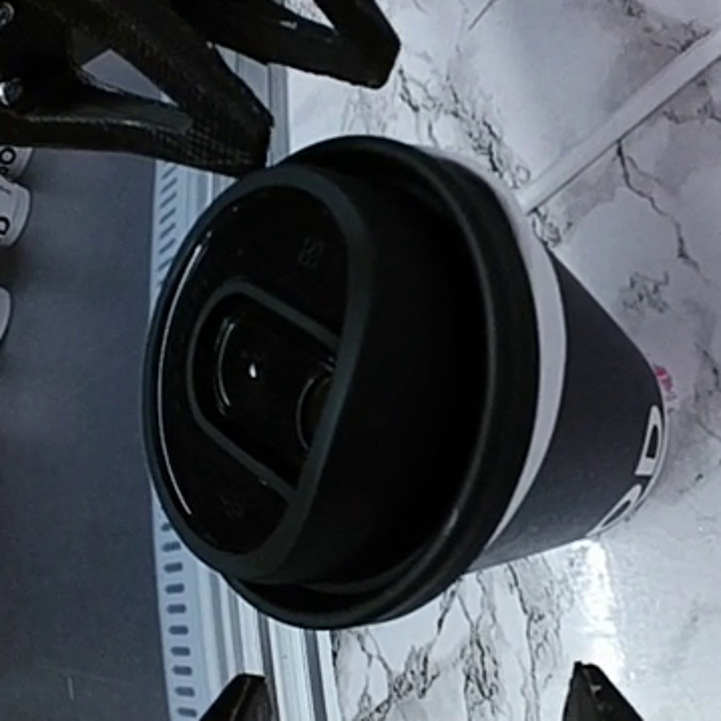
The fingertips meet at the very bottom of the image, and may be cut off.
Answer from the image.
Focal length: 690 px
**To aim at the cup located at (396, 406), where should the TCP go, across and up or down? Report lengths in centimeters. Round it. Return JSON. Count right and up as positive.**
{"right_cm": 0, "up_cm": 4}

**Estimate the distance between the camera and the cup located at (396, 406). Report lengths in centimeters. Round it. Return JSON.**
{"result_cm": 9}

